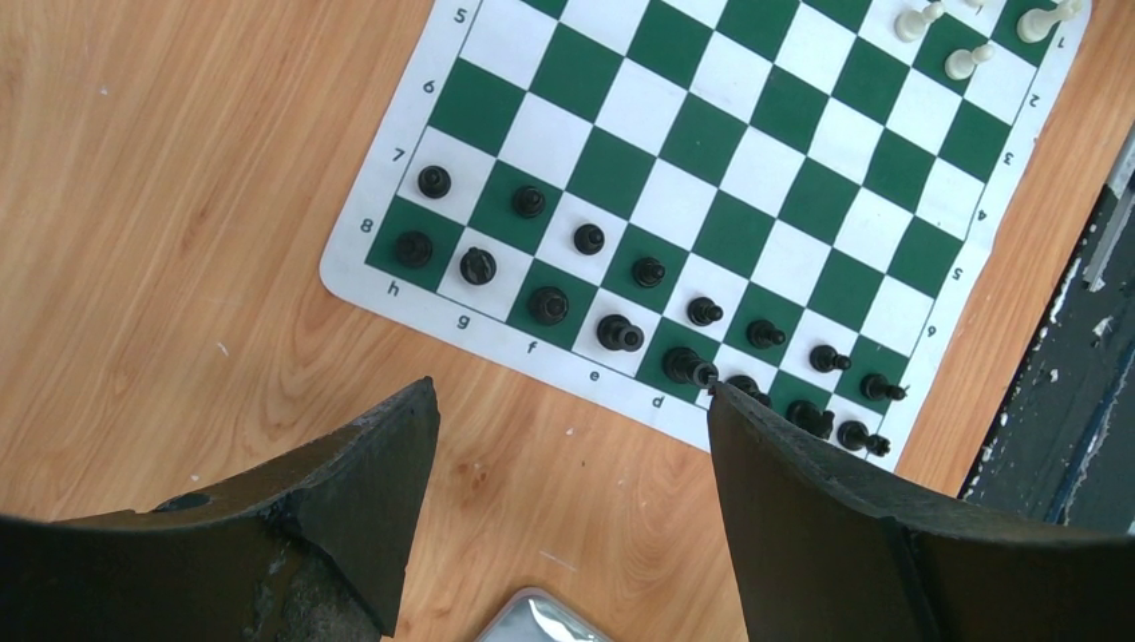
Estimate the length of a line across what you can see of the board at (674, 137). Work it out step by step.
Real size ≈ 33.5 cm
Endpoints: (423, 33), (982, 266)
Size in pixels = √((982 - 423)² + (266 - 33)²) = 606 px
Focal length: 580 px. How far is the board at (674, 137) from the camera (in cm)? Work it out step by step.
Depth = focal length × real size / size in pixels = 580 × 33.5 / 606 = 32.1 cm
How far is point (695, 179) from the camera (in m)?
0.306
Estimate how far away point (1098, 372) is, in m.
0.359
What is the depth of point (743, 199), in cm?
31.1
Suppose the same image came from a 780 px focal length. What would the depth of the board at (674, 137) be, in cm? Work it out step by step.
Depth = focal length × real size / size in pixels = 780 × 33.5 / 606 = 43.1 cm
